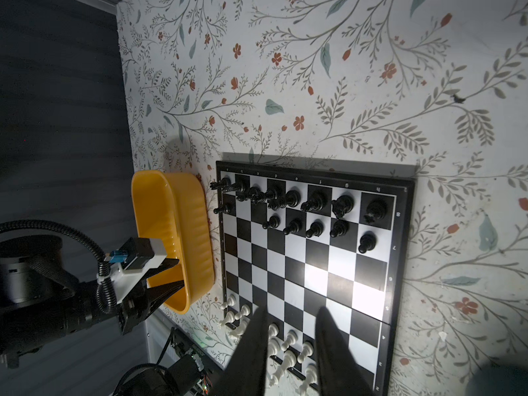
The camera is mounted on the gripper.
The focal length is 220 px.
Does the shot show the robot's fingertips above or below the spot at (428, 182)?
below
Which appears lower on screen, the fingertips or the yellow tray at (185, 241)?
the fingertips
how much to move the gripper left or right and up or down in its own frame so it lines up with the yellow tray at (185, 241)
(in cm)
17.3 to the left, then 14.5 down
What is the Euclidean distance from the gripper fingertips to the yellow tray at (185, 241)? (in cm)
32.6
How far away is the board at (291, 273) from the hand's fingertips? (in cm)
20.9
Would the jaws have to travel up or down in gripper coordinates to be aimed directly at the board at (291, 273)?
down
